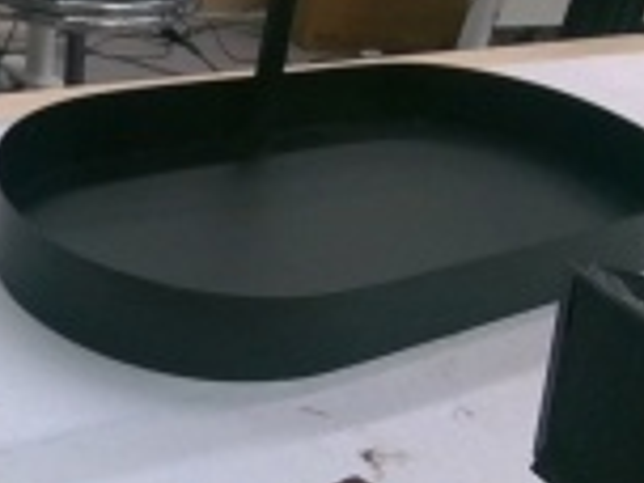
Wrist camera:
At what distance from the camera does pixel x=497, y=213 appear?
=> ~41.0cm
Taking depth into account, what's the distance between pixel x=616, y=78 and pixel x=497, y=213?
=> ~26.9cm
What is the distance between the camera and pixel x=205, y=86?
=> ~39.3cm
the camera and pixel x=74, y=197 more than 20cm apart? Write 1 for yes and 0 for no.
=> 1
